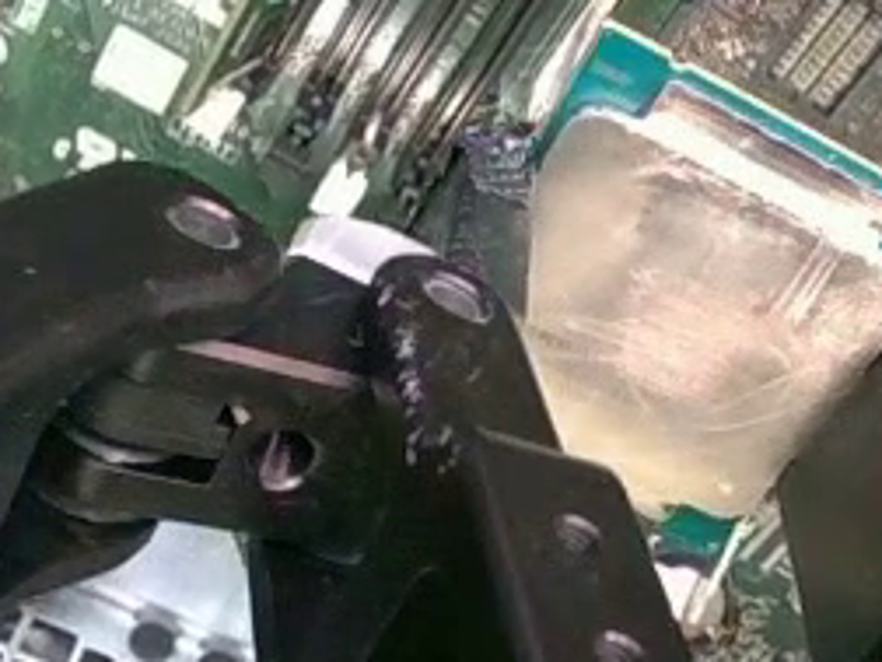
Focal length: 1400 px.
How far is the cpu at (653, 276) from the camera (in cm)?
15.1
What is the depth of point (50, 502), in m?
0.10
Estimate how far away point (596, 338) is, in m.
0.15
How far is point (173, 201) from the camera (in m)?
0.10
